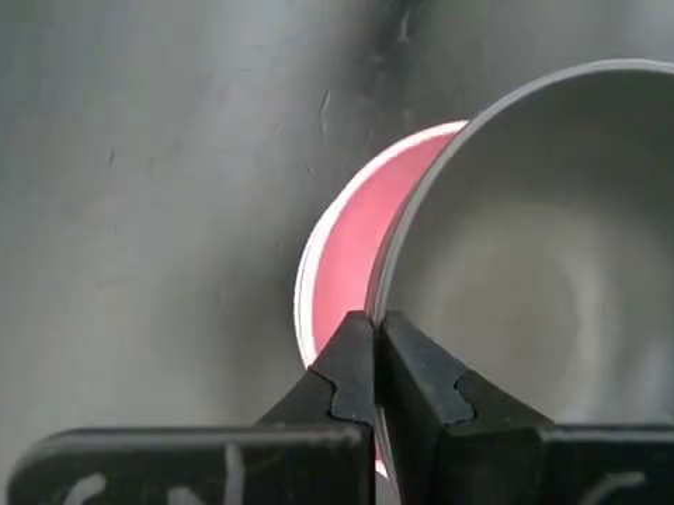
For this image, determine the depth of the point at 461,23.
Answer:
321 millimetres.
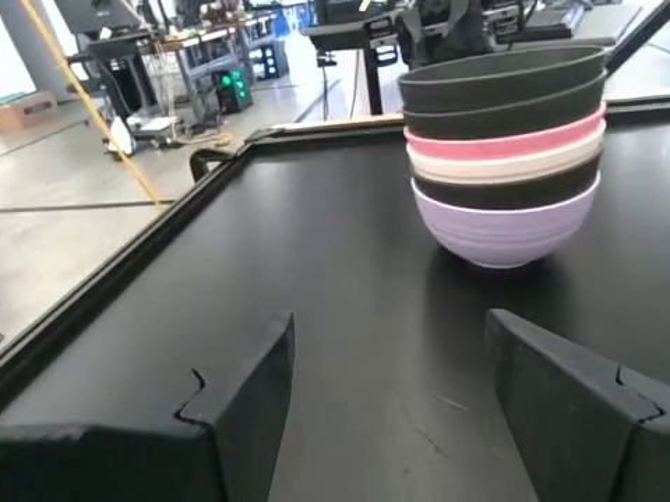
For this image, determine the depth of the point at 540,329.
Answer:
89 millimetres.
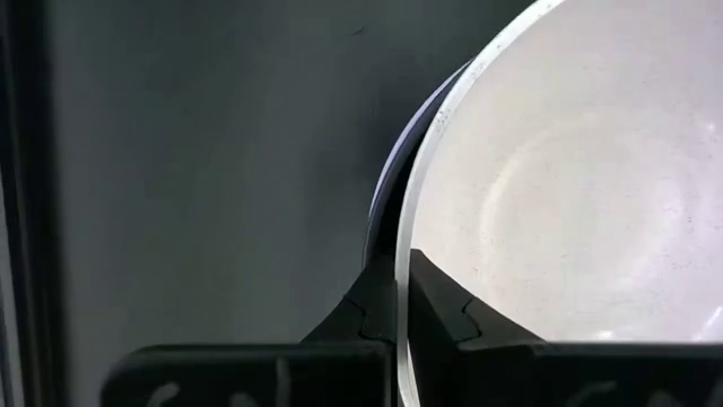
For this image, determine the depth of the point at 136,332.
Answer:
227 millimetres.
